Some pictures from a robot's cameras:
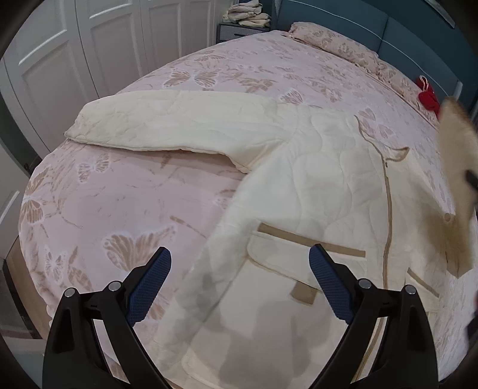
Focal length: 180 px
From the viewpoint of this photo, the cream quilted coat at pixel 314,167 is 24.9cm away.
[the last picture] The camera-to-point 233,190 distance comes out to 24.6cm.
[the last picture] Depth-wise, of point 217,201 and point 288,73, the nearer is point 217,201.
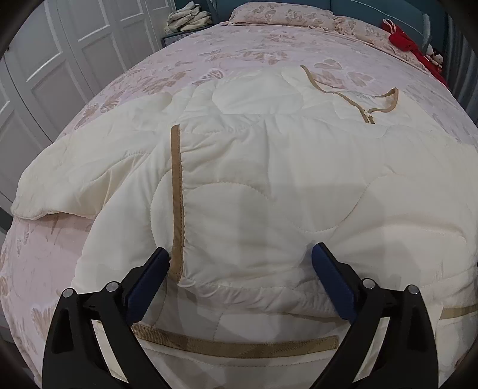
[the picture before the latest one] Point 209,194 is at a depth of 23.8cm.
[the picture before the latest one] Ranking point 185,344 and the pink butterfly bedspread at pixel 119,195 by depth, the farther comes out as the pink butterfly bedspread at pixel 119,195.
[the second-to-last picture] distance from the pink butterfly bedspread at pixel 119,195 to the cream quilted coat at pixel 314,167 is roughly 27.9cm
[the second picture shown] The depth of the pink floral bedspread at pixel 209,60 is 34.8cm.
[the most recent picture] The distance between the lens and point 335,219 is 10.7cm.
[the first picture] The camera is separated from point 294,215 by 21.1cm.
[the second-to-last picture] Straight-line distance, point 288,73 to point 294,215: 50.5cm.
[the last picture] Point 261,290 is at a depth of 9.1cm.
